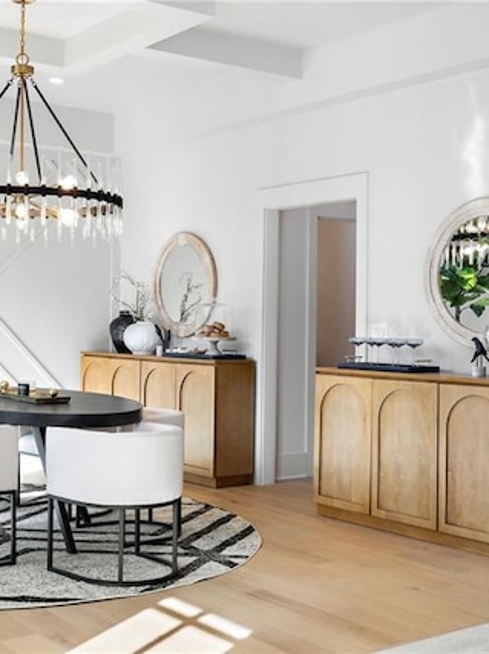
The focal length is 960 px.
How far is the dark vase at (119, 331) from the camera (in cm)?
754.5
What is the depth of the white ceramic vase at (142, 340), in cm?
727.3
